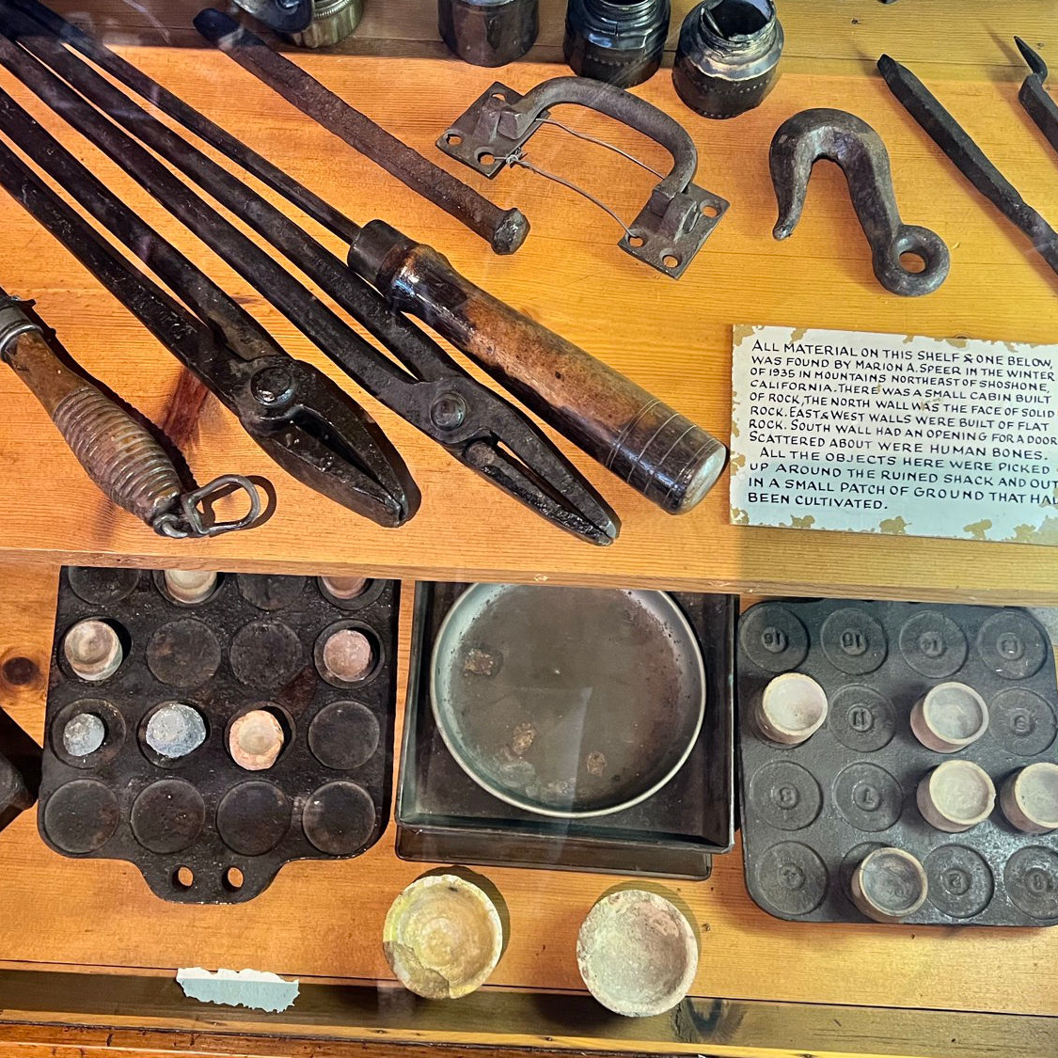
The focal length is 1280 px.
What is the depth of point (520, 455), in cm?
52.9
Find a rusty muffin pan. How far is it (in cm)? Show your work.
Pixel: (215, 725)
Opposite edges: (46, 755), (388, 699)
Apparent span = sqrt((388 - 46)^2 + (755 - 699)^2) = 347 px
Real span: about 19.1 cm
Distance = focal length * real span / apparent span = 1280 * 19.1 / 347 = 70.5 cm
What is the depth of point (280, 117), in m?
0.611
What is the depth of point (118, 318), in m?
0.571
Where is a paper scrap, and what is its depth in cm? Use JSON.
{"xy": [900, 435], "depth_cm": 53.8}
